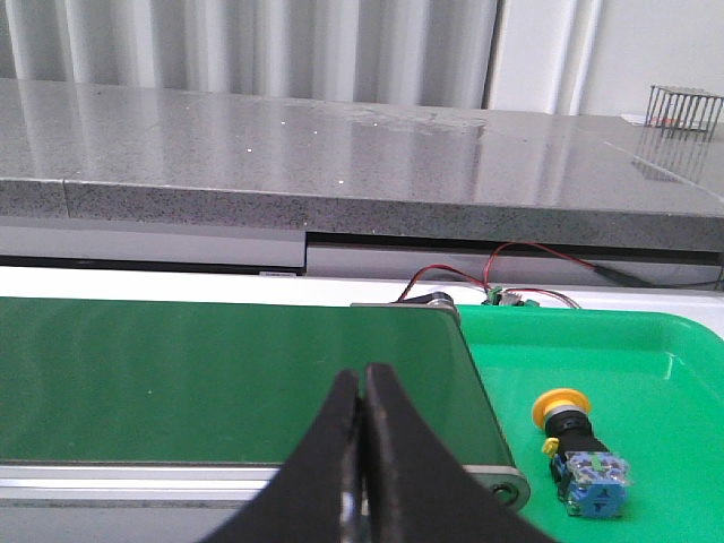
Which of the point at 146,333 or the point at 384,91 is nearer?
the point at 146,333

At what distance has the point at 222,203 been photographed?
0.495 meters

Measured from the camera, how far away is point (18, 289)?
0.489m

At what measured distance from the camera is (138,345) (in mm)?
321

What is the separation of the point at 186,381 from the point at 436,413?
0.133 metres

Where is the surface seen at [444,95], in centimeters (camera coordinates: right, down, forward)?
(13.8, -29.2, 98.7)

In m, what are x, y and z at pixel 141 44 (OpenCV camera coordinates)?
(-0.370, -0.354, 0.921)

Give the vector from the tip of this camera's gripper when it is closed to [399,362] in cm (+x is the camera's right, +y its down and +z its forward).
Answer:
(1.9, 2.8, 20.5)

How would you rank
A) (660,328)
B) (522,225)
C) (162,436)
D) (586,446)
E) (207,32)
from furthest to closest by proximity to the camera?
(207,32)
(522,225)
(660,328)
(586,446)
(162,436)

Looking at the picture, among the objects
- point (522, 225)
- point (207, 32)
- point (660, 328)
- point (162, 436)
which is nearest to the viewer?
point (162, 436)

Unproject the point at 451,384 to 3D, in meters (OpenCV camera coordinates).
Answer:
(0.048, 0.069, 0.308)

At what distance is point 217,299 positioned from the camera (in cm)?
49.6

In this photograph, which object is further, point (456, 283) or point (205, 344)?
point (456, 283)

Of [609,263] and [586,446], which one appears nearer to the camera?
[586,446]

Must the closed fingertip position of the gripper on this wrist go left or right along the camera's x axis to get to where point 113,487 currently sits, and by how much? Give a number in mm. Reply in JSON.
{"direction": "left", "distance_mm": 111}

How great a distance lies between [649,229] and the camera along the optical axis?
20.30 inches

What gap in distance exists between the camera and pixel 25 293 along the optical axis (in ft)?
1.593

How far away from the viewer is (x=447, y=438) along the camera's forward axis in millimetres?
271

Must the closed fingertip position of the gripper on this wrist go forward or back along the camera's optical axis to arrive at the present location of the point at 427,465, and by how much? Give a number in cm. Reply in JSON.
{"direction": "back", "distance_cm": 4.1}

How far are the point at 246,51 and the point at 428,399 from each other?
821 millimetres

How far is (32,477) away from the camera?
243 mm

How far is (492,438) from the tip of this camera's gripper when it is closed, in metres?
0.175

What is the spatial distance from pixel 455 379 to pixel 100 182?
0.358 metres

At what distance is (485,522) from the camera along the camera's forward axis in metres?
0.063

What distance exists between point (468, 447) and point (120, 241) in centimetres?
39.3

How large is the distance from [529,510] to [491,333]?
15.4cm

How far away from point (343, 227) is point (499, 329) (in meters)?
0.166
